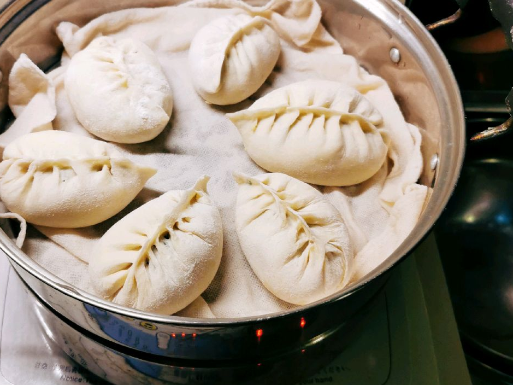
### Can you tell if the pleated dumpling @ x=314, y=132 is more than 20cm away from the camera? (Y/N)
Y

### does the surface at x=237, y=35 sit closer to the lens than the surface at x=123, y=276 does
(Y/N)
N

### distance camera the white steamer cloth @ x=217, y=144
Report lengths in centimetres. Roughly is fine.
38

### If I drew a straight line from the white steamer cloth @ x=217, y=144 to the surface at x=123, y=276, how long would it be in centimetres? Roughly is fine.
11

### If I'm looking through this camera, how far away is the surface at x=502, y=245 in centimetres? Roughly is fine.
41

